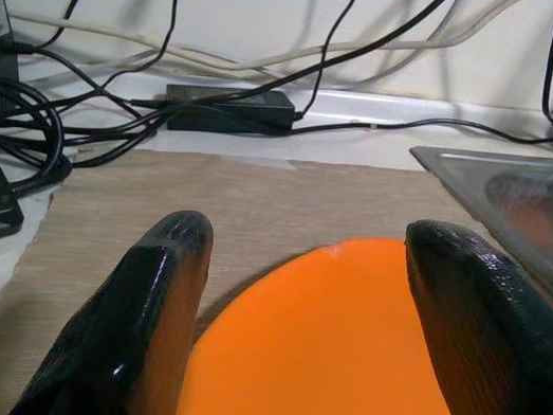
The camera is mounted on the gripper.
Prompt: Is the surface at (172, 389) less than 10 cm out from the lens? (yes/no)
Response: Yes

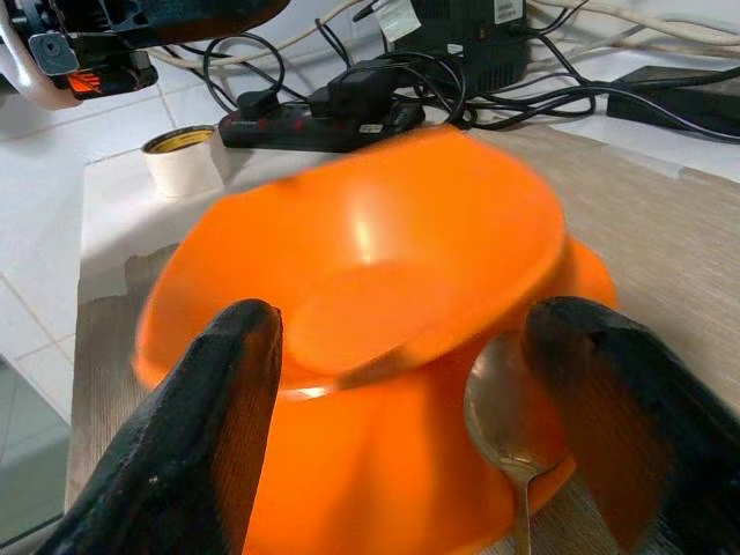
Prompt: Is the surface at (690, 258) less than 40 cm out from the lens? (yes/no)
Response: Yes

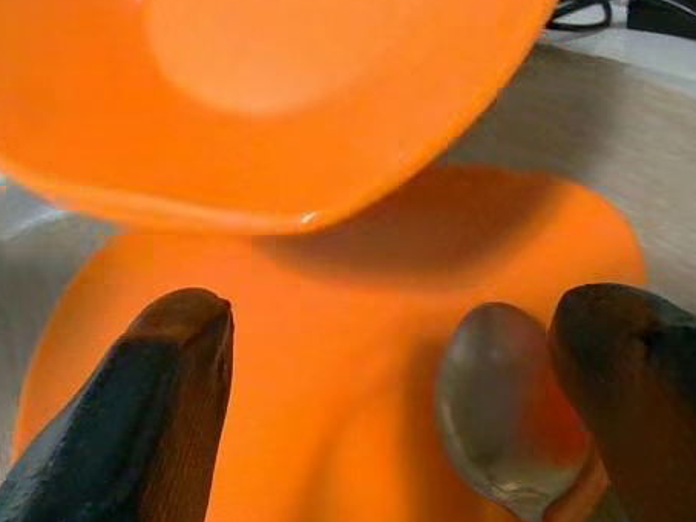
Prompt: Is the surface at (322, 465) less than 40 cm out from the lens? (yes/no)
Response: Yes

